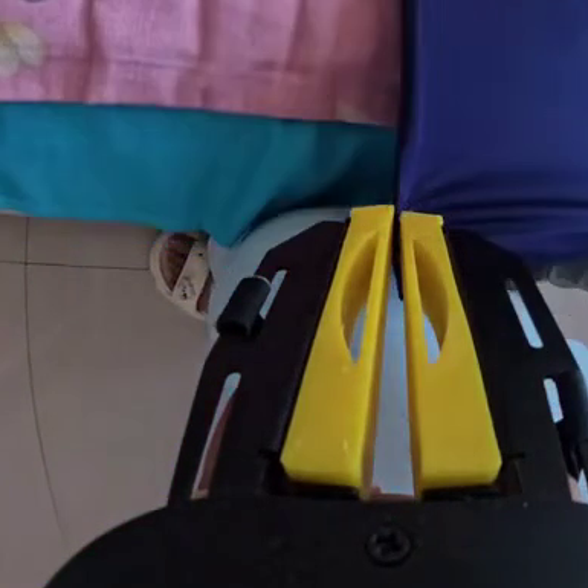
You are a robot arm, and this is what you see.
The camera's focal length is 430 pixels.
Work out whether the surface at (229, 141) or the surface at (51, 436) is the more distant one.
I'd go with the surface at (51, 436).

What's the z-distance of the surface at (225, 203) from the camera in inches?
About 10.8 inches.

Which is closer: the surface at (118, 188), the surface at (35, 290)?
The surface at (118, 188) is closer.

